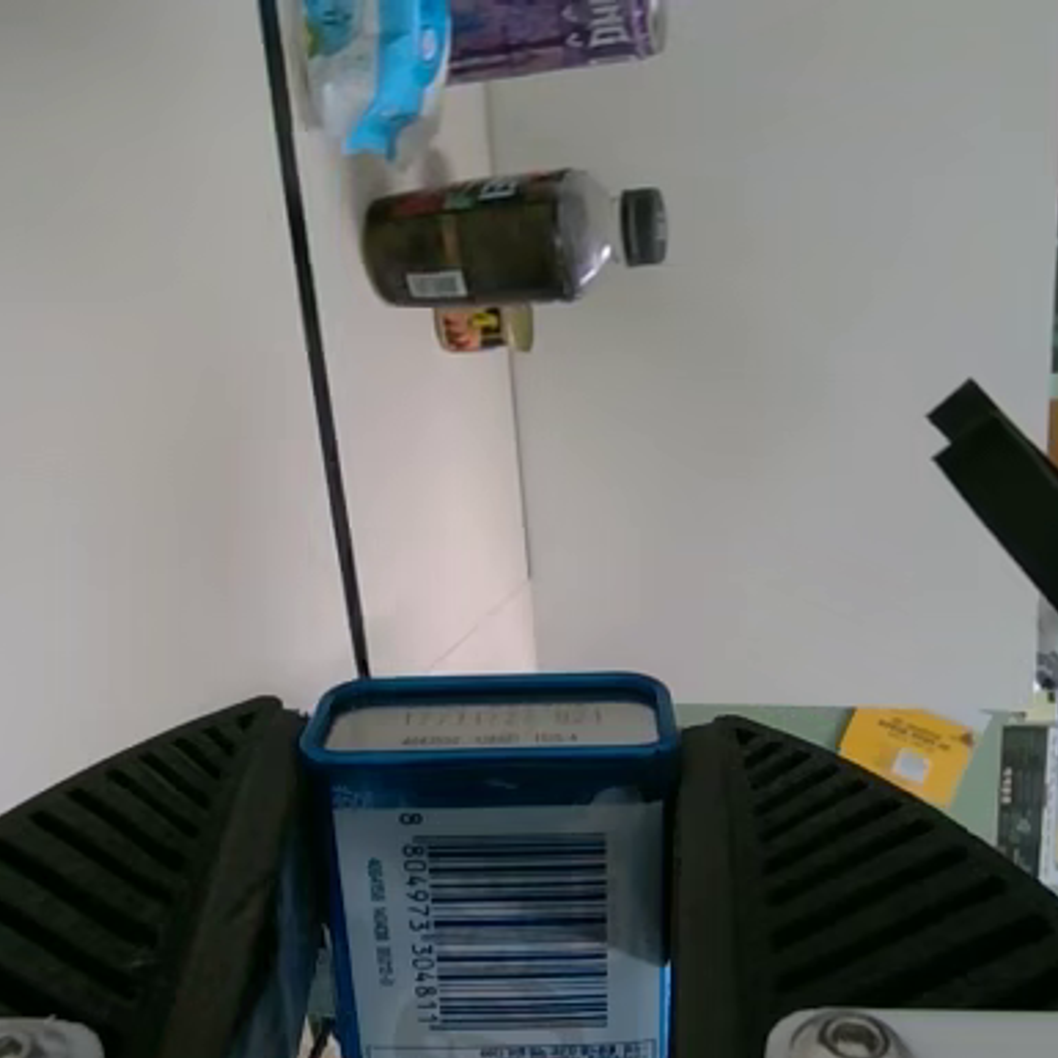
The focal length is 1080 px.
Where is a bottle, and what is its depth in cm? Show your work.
Location: (526, 234)
Endpoints: (363, 248), (665, 230)
Size in the image = √((665 - 363)² + (248 - 230)²) = 303 px
Physical size ≈ 16.8 cm
Depth = focal length × physical size / size in the image = 1080 × 16.8 / 303 = 59.9 cm
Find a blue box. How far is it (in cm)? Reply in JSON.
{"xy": [496, 803], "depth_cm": 11.3}
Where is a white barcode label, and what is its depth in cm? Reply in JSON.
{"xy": [435, 287], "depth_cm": 60.3}
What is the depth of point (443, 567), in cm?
71.7
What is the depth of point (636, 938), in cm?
11.8
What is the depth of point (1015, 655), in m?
0.809
